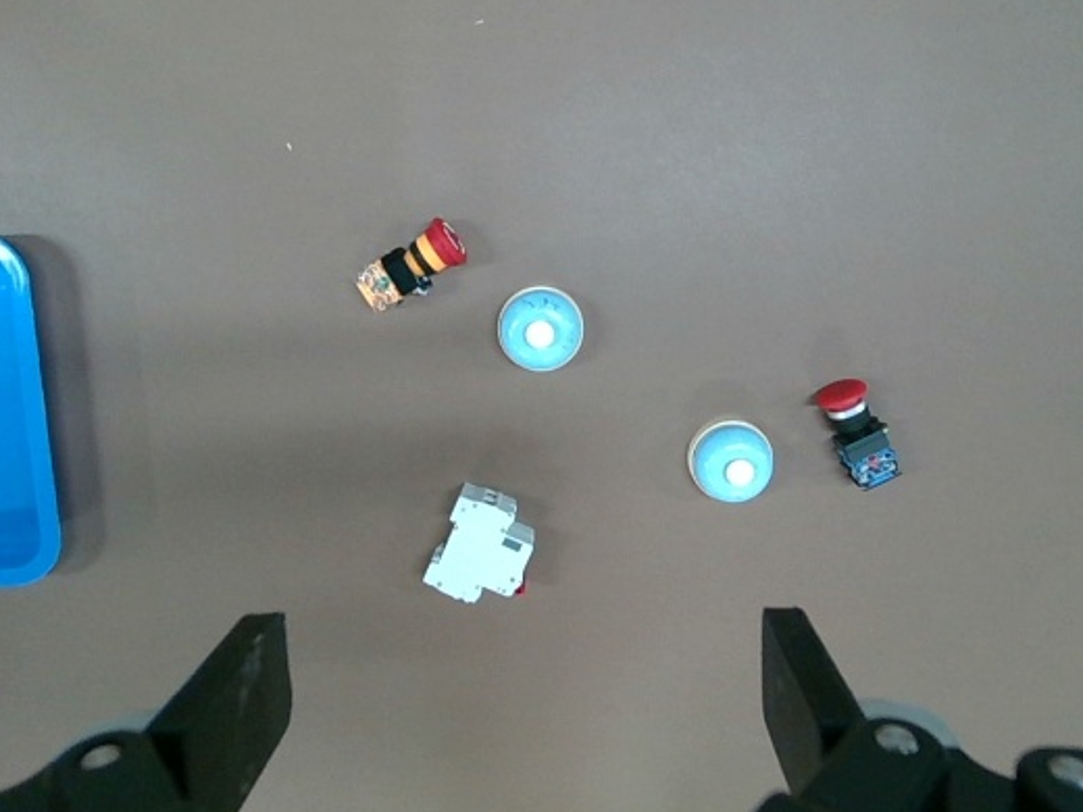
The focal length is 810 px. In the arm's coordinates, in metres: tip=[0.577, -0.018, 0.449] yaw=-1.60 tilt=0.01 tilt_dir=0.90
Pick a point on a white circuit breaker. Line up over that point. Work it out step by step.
White circuit breaker: at (486, 548)
Where the gripper would land: (562, 351)
Gap right in the picture ≈ -0.058 m
Gap up in the picture ≈ -0.146 m
Picture right, in the arm's axes = (cos(yaw), sin(yaw)) = (cos(-1.60), sin(-1.60)) = (-0.029, -1.000)
Picture up, in the arm's axes = (-sin(yaw), cos(yaw)) = (1.000, -0.029)
Move = gap right * picture right + gap up * picture up = -0.058 * (-0.029, -1.000) + (-0.146) * (1.000, -0.029) = (-0.144, 0.062) m
New position = tip + move = (0.577, -0.018) + (-0.144, 0.062) = (0.433, 0.044) m
Length of the move = sqrt((-0.144)^2 + 0.062^2) = 0.157 m
Lined up already (within 0.02 m)? 0.157 >= 0.02, so no
